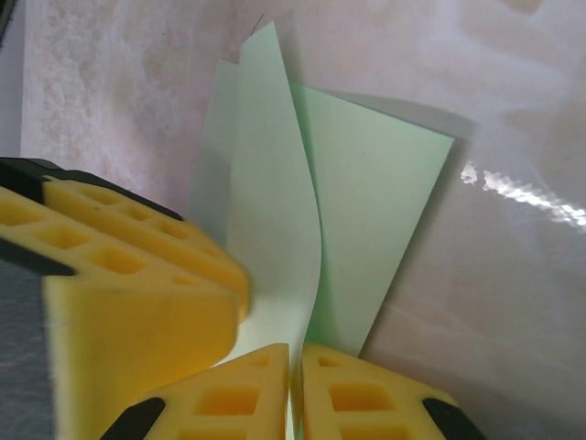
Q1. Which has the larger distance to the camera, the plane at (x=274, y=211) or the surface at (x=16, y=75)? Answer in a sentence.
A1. Comparing how far the plane at (x=274, y=211) and the surface at (x=16, y=75) are from the camera, the farther is the surface at (x=16, y=75).

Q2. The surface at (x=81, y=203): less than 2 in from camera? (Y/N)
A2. N

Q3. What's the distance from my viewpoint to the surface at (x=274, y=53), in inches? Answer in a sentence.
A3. Looking through the camera, the surface at (x=274, y=53) is about 4.2 in away.

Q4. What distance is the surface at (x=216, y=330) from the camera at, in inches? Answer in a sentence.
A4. The depth of the surface at (x=216, y=330) is 3.2 in.

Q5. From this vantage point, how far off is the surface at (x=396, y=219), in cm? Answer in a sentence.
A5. Along the camera's viewing axis, the surface at (x=396, y=219) is 7.8 cm out.

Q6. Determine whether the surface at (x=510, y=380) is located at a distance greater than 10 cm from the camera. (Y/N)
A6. N

